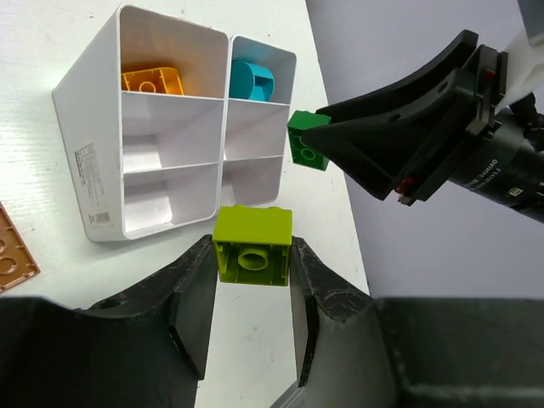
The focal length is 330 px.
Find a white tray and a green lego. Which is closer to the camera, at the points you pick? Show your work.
White tray: pixel (155, 159), depth ≈ 35.3 cm
Green lego: pixel (252, 237), depth ≈ 13.3 cm
Depths: 13.3 < 35.3
Answer: green lego
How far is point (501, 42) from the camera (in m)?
0.526
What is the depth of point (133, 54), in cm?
26.1
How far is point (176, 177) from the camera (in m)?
0.330
